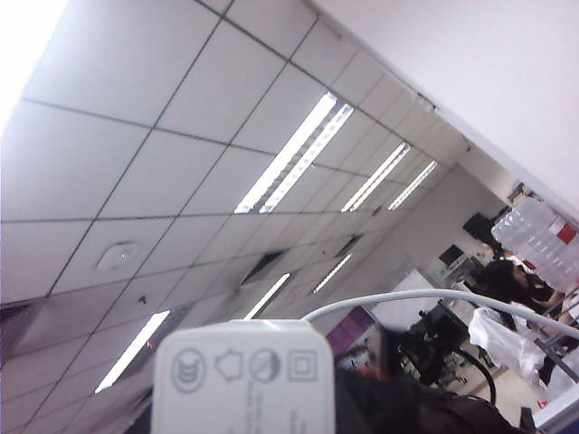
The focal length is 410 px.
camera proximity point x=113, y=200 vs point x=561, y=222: point x=561, y=222
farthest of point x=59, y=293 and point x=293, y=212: point x=293, y=212
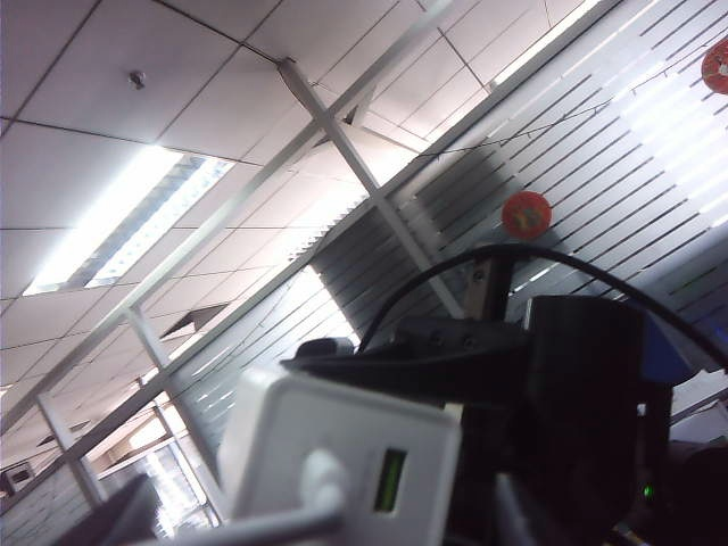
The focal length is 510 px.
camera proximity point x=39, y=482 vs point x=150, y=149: point x=150, y=149
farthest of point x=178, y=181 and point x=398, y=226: point x=178, y=181
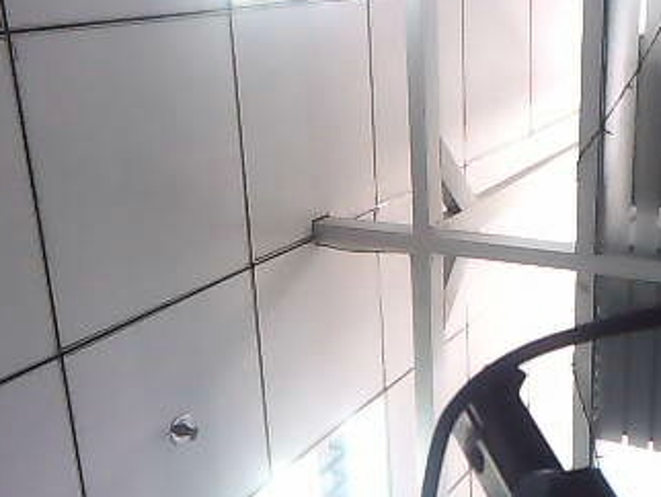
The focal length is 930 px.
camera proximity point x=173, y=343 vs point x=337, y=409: point x=173, y=343
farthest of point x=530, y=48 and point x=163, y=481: point x=530, y=48
